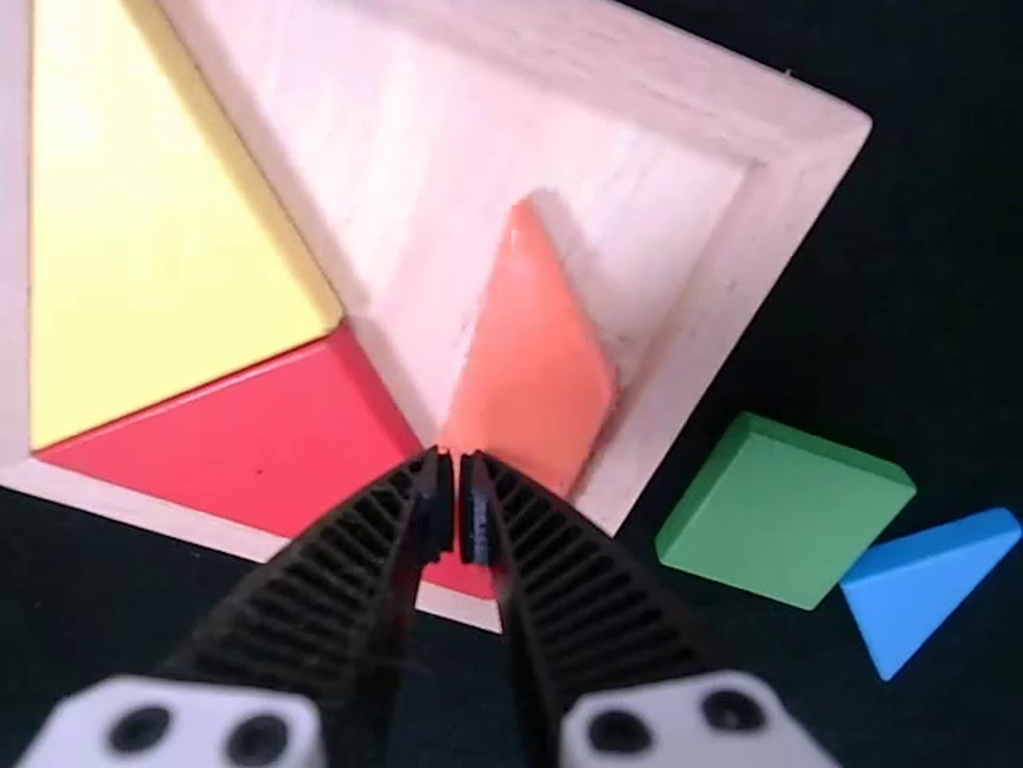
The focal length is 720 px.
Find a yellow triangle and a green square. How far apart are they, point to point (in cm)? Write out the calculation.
Yellow triangle: pixel (176, 276), depth ≈ 12.7 cm
Green square: pixel (784, 508), depth ≈ 13.9 cm
Offset across the image ≈ 11.8 cm
Depth offset = 13.9 − 12.7 = 1.2 cm
Distance = √(offset across the image² + depth offset²) = √(11.8² + 1.2²) = 11.9 cm
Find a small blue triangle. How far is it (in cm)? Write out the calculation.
Pixel: (907, 583)
Edges: (889, 543), (957, 606)
Size in pixels = √((957 − 889)² + (606 − 543)²) = 93 px
Actual size ≈ 1.9 cm
Depth = focal length × actual size / size in pixels = 720 × 1.9 / 93 = 14.7 cm
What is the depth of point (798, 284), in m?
0.125
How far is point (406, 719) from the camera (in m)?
0.196
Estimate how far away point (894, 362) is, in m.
0.132
